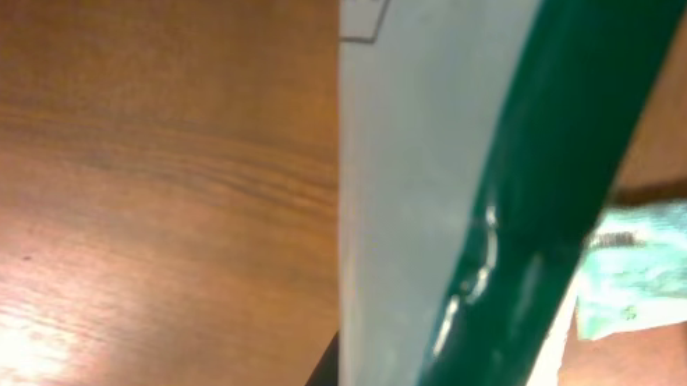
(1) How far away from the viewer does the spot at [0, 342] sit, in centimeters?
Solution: 39
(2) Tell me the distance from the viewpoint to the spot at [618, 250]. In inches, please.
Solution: 11
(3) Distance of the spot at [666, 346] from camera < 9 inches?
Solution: no
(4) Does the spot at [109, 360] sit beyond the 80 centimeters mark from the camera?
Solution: no
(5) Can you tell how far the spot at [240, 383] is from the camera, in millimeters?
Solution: 344
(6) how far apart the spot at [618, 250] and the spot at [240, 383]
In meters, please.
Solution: 0.28
